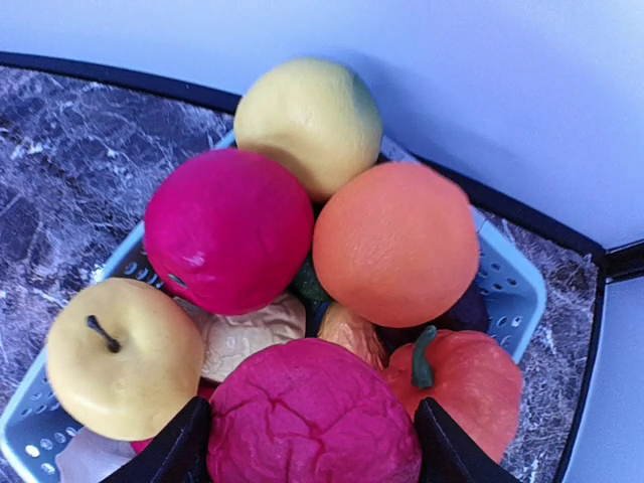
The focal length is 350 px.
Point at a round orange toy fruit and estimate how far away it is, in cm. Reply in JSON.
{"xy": [396, 242], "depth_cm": 12.2}
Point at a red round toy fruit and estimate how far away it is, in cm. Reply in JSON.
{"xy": [228, 218], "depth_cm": 12.6}
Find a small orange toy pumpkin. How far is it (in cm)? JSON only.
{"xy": [464, 369], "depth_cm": 13.1}
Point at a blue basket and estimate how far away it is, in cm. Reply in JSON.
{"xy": [36, 428], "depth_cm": 14.9}
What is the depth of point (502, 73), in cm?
18.6
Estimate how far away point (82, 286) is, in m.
0.23
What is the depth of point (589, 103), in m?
0.17
